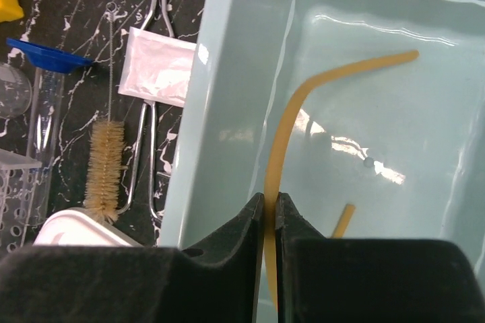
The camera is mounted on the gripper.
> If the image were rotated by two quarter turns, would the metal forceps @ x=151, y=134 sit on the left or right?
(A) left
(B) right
B
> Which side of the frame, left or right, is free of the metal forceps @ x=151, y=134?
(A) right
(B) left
A
